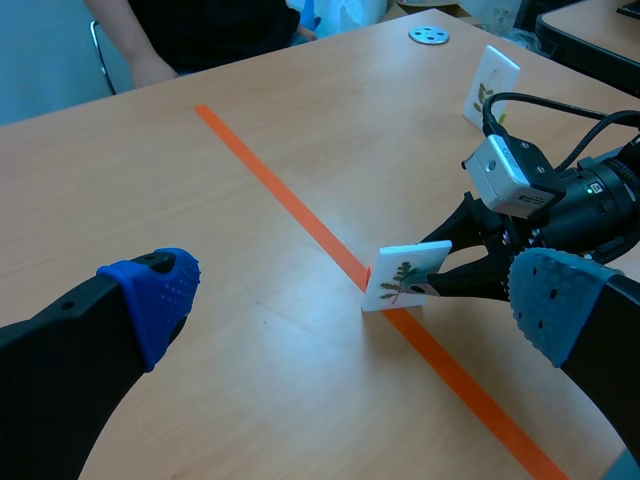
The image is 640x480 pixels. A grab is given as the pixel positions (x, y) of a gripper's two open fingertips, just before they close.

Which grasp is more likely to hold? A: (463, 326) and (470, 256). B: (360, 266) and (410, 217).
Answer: A

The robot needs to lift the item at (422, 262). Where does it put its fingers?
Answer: [[364, 271], [477, 282]]

